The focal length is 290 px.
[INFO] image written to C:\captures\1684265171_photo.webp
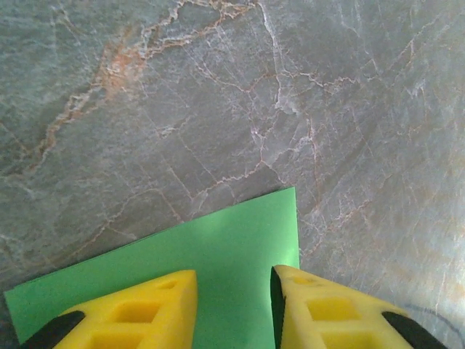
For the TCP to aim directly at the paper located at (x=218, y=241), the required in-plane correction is 0.5 cm left and 0.8 cm up.
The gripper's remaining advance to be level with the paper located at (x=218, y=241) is 1.1 cm.
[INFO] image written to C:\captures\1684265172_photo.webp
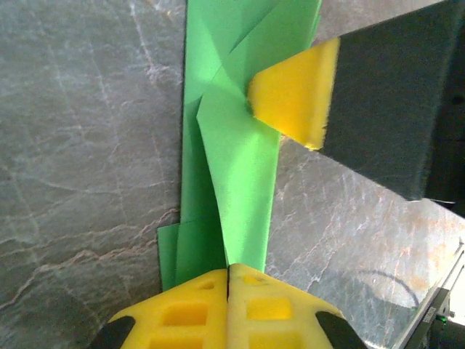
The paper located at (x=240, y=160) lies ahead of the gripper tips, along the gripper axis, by 3.6 cm.
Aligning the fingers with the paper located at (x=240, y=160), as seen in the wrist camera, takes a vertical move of 2.8 cm up.
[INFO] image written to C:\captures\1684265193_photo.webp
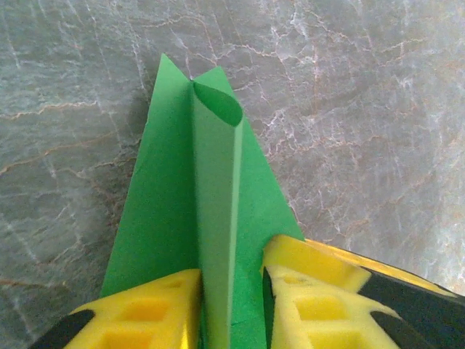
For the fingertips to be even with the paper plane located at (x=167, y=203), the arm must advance 1.4 cm.
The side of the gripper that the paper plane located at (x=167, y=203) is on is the left.
